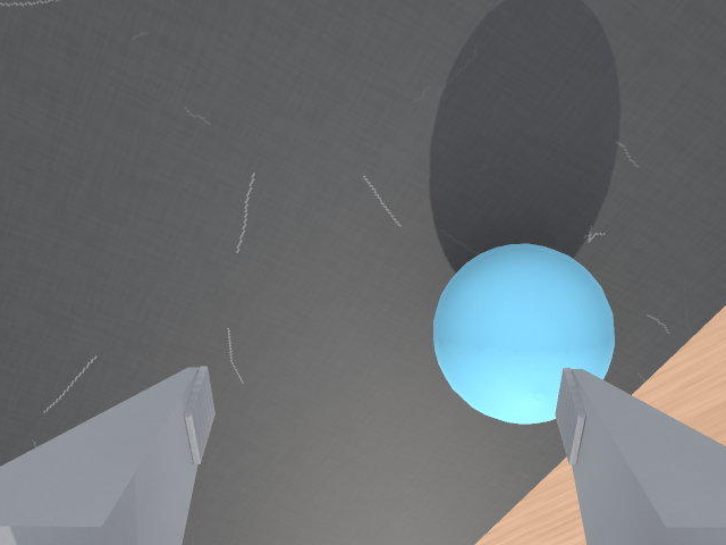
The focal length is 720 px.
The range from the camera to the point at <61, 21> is 20.0 cm.
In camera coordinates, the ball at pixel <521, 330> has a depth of 20.0 cm.
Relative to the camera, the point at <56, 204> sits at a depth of 23.4 cm.
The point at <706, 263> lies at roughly 24.6 cm from the camera.
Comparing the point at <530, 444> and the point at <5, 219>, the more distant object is the point at <530, 444>.
